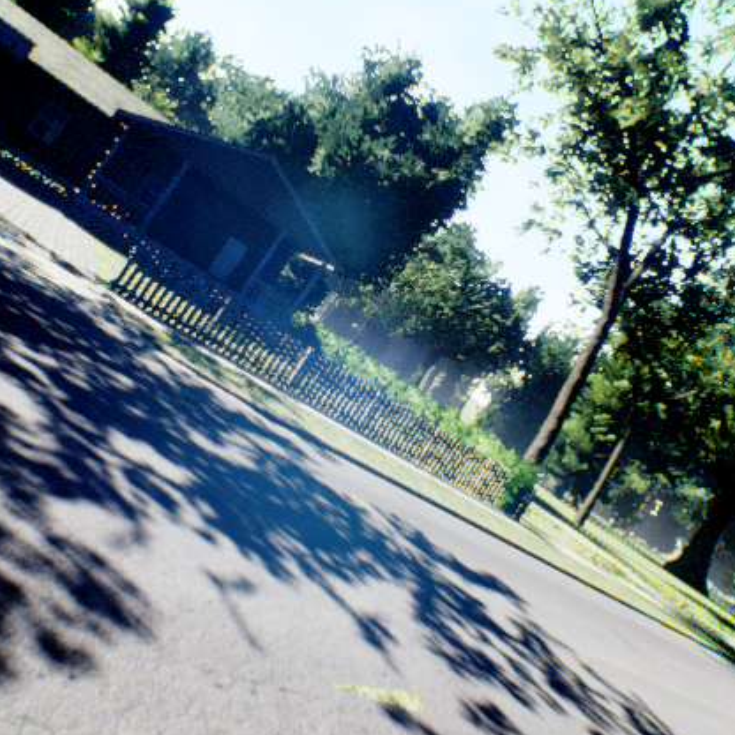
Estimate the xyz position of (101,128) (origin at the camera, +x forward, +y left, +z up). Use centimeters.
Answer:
(2401, 1209, 1089)

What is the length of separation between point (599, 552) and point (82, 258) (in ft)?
95.0

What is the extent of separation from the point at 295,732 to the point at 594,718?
468 cm

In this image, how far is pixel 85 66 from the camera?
84.4 ft

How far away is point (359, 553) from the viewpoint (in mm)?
6713

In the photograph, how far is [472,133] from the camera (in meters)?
39.2

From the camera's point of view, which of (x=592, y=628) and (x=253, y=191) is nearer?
(x=592, y=628)

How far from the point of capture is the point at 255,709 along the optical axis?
10.9 ft

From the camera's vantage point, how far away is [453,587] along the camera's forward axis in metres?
7.88

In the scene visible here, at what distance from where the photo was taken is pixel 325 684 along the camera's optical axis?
13.0ft

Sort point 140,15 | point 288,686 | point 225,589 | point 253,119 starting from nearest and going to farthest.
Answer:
point 288,686
point 225,589
point 253,119
point 140,15

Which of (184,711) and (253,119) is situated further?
(253,119)

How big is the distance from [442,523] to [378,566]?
504 cm

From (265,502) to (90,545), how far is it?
2736 mm

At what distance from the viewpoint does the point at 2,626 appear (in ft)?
8.80

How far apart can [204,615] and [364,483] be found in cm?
682

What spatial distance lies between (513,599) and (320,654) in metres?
5.93

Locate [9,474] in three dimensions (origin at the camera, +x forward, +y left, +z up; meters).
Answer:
(3.71, 2.32, -0.67)

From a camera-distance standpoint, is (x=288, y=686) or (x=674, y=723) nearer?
(x=288, y=686)

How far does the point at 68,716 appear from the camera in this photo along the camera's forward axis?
2.52 metres

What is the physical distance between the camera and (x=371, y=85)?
45.3 m

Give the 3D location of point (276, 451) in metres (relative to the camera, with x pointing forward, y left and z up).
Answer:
(8.51, 1.35, -1.17)

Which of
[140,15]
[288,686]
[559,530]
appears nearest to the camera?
[288,686]
